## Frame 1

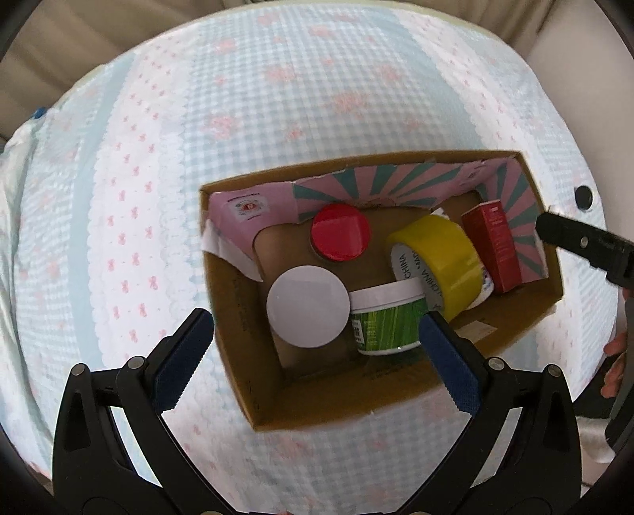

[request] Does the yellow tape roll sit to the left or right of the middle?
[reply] Right
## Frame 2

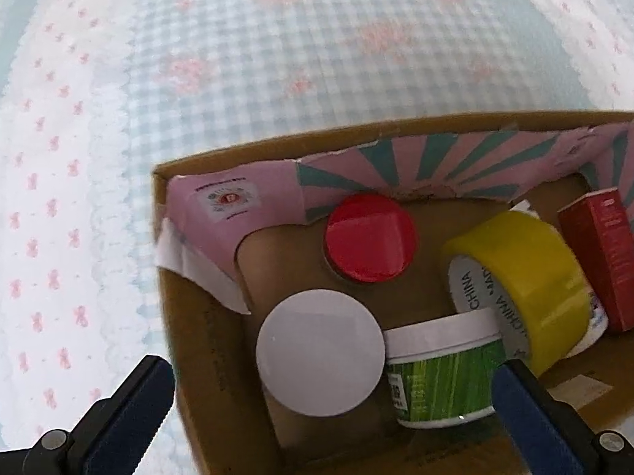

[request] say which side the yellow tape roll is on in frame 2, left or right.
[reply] Right
